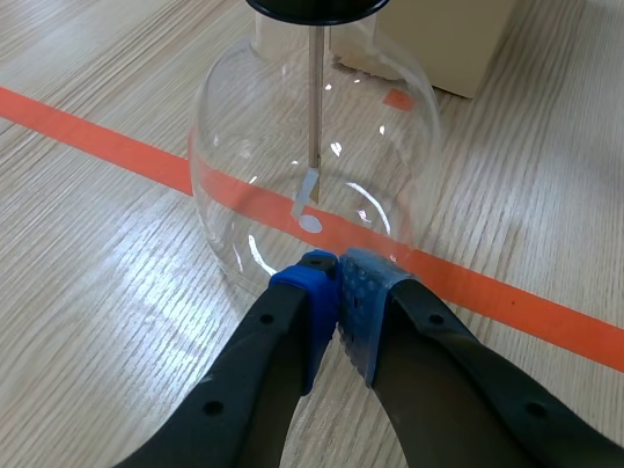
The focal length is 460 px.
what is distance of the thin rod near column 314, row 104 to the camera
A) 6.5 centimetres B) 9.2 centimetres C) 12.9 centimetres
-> C)
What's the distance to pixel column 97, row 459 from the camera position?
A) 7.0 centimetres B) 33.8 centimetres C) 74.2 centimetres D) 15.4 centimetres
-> D)
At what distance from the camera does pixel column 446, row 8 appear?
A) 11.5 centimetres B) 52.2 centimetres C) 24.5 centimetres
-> C)
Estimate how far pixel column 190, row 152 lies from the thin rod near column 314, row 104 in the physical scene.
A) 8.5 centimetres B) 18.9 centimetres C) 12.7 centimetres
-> C)
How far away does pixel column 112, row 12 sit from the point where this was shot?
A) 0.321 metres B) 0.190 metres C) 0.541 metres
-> A)
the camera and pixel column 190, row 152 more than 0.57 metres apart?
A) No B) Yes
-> A)
